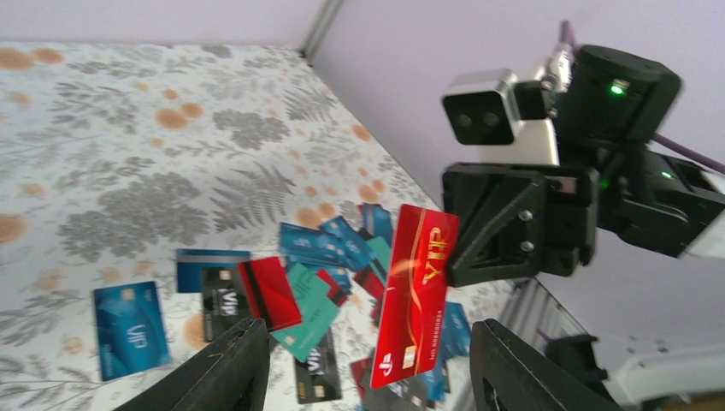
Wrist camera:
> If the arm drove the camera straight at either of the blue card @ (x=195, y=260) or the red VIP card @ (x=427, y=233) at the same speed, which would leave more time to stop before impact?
the blue card
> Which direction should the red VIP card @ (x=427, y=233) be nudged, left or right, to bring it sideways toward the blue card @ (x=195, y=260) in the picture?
left
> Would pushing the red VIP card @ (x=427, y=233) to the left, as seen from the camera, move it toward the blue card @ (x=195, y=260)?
yes
